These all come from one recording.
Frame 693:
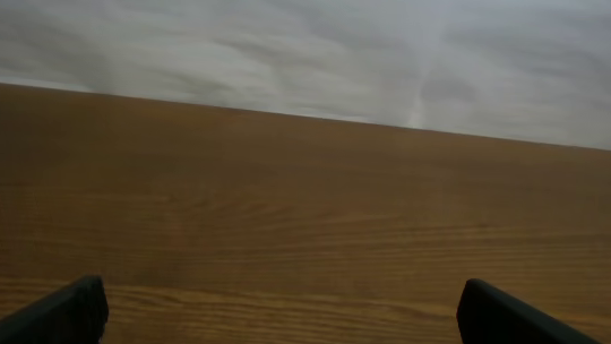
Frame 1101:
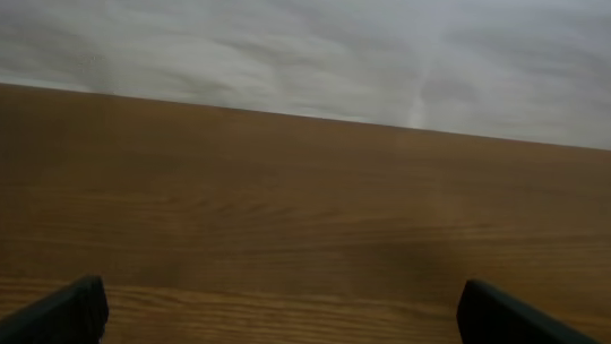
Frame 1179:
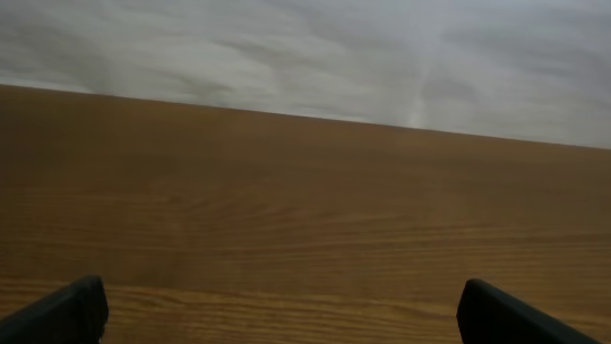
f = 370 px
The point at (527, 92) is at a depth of 65.3 centimeters.
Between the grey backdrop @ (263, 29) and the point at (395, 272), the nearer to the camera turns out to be the point at (395, 272).
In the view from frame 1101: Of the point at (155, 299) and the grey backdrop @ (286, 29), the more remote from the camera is the grey backdrop @ (286, 29).
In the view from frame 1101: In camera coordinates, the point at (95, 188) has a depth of 38.7 centimeters.
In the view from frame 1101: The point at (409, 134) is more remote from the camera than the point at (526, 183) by 9.0 centimeters.
